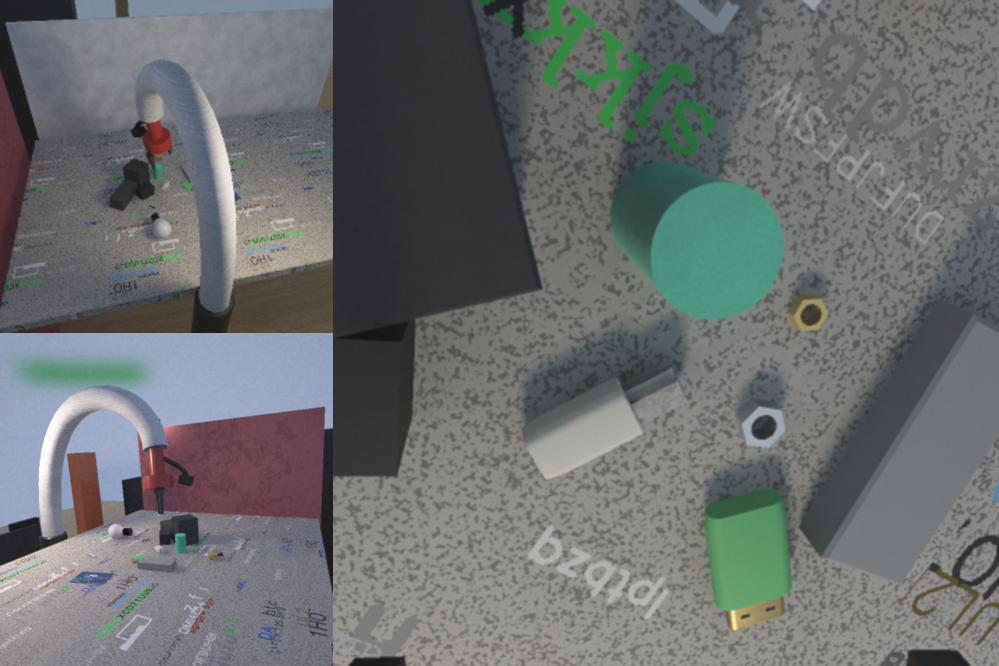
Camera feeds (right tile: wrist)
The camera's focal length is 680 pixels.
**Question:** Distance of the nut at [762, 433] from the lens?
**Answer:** 8.3 in

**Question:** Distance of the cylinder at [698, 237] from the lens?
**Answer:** 5.4 in

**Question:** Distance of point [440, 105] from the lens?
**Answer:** 3.6 in

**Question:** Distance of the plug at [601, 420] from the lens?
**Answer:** 7.3 in

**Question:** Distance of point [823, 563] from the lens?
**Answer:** 9.3 in

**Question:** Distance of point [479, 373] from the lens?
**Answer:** 7.3 in

